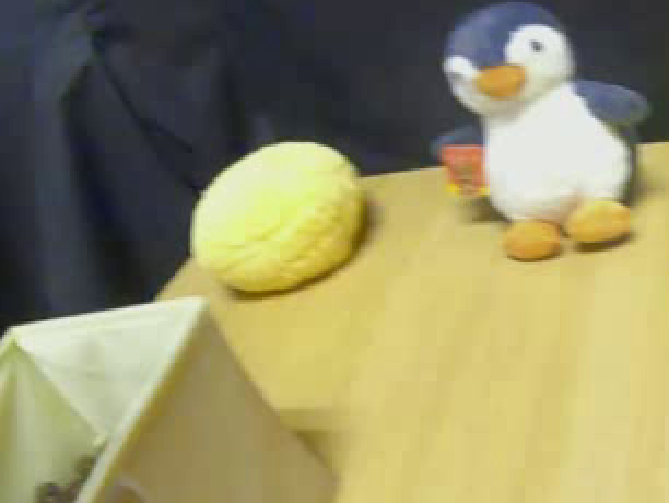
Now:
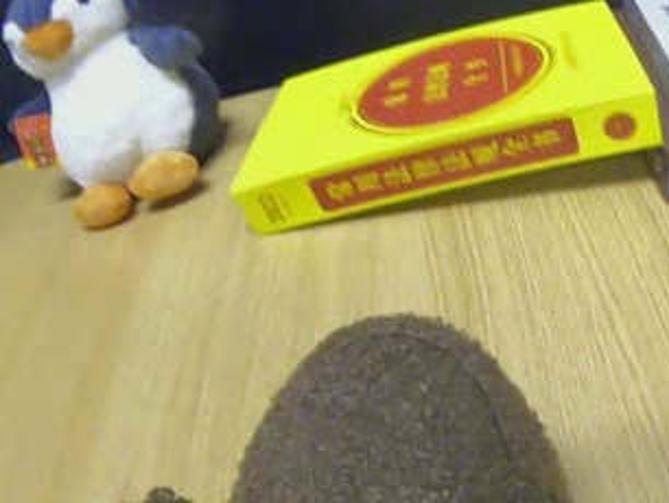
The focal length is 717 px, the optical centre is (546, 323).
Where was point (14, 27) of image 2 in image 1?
[462, 62]
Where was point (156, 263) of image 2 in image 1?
[596, 303]
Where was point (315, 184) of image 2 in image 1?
out of view
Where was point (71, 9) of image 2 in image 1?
[525, 55]
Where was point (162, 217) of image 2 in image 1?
[593, 259]
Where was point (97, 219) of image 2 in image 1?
[527, 252]
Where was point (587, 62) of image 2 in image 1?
out of view
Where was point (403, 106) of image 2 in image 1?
out of view
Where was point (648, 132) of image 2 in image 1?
out of view
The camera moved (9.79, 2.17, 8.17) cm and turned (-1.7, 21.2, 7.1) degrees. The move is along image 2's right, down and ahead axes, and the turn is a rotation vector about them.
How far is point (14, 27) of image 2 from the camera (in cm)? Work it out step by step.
In image 1: (462, 62)
Lens distortion: too large to triangulate
Depth ≈ 35.6 cm
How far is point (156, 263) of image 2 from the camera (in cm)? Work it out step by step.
In image 1: (596, 303)
Lens distortion: too large to triangulate
Depth ≈ 41.2 cm
